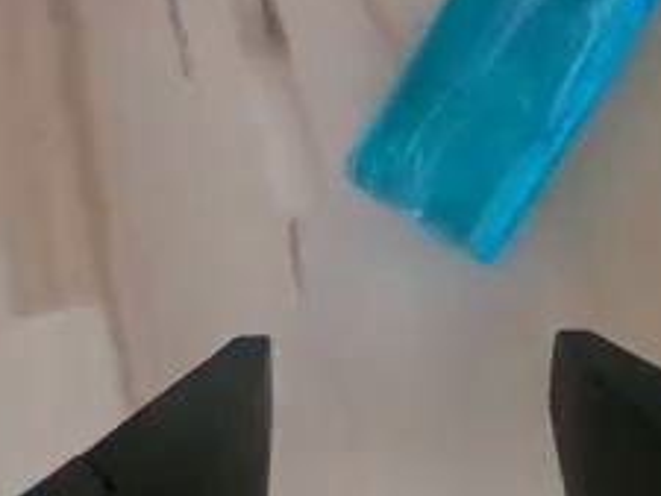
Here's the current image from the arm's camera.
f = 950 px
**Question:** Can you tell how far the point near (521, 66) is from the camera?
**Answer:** Approx. 6.7 inches.

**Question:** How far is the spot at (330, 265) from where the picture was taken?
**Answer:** Approx. 7.9 inches.

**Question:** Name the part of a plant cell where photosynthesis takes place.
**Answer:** The chloroplast

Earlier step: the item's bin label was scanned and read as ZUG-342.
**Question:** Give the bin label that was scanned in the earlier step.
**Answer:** ZUG-342

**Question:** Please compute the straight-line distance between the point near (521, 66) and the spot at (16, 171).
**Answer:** Approx. 4.7 inches.

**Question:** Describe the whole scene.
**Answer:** A shiny, bright blue rectangular object lies at an angle on a pale wood-grain surface, partly cut off by the top edge of the photo. Two dark gripper fingers reach in from the bottom left and bottom right. The image is somewhat blurry.

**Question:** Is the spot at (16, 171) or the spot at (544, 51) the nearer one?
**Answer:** The spot at (544, 51).

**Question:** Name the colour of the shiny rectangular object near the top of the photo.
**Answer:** Bright blue

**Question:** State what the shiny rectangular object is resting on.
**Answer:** A wood-grain surface

